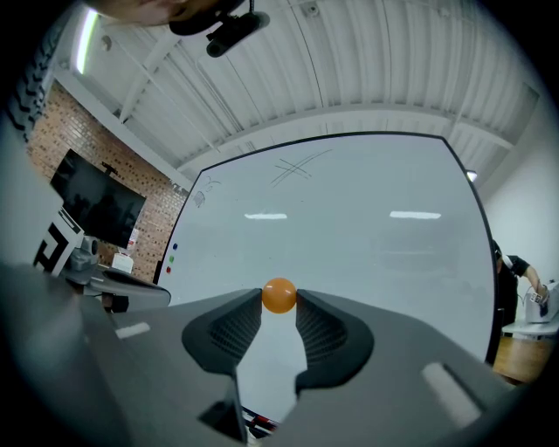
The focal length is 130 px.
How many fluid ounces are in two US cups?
16 fluid ounces
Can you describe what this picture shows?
A wide-angle view past a gripper holding a small orange ball, with a large whiteboard behind it in a room with a ribbed white ceiling.
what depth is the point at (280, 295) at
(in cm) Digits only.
10.8
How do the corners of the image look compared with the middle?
Dark, with heavy vignetting
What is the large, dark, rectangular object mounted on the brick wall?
It looks like a flat-screen TV or monitor.
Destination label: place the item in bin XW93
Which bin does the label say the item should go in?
Bin XW93
